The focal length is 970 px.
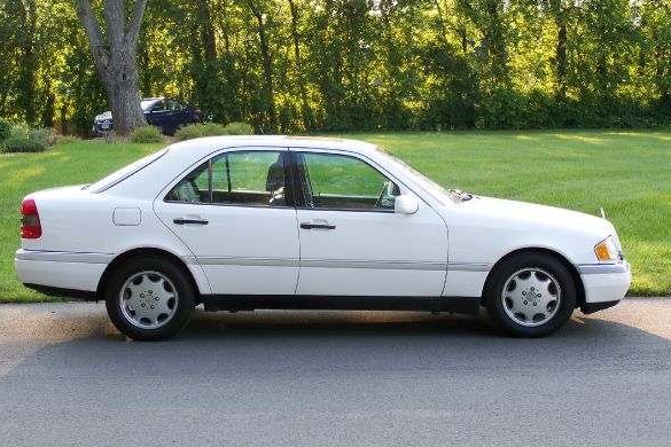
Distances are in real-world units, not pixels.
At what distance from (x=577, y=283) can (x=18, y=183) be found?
11003 mm

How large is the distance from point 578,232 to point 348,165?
70.5 inches

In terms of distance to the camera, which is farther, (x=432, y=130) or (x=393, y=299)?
(x=432, y=130)

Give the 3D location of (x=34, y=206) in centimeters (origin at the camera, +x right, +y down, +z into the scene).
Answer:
(-223, -12, 719)

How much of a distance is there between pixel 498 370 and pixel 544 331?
1.01m

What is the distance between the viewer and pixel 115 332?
7.45m

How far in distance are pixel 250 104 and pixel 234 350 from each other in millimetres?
29397

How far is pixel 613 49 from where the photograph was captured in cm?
3539

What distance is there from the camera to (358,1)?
34.7 m

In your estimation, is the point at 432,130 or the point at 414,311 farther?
the point at 432,130

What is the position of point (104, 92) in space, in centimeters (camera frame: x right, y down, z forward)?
(-861, -490, 3618)

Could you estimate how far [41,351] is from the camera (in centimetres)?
685

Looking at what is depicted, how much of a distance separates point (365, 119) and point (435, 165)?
1699cm

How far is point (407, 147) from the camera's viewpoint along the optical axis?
78.4 feet

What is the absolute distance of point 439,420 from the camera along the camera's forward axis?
5.33 m

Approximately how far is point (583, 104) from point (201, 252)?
3046cm

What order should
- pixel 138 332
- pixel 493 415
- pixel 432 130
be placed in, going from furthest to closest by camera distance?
pixel 432 130, pixel 138 332, pixel 493 415

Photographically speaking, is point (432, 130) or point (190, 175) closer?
point (190, 175)

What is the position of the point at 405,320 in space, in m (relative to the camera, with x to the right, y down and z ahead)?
(0.57, 0.79, 7.93)

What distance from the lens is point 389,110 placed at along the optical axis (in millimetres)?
35329

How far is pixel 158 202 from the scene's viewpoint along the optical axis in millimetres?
7135

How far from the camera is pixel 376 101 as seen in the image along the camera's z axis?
3542 cm

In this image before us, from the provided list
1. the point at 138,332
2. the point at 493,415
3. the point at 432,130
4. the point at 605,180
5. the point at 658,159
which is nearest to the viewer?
the point at 493,415
